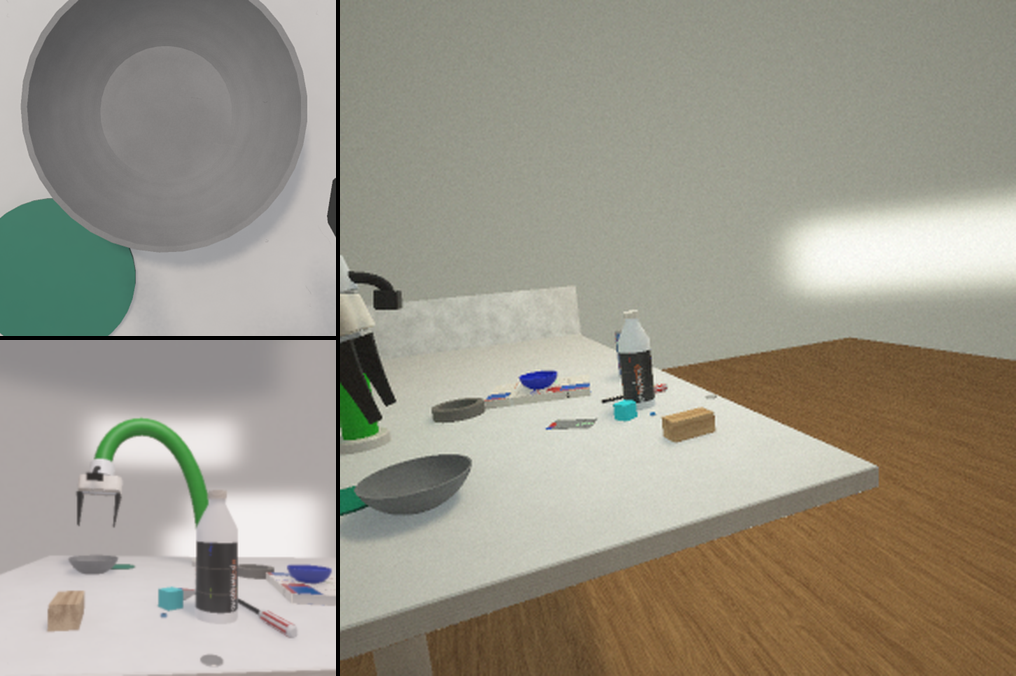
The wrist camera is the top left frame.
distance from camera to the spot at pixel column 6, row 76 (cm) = 25
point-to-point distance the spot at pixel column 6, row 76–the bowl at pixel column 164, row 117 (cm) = 9
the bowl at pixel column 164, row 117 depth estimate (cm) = 24
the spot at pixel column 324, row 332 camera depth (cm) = 26
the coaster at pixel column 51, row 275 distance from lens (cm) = 26
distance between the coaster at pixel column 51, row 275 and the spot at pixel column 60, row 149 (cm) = 8
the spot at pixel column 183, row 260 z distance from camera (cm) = 26
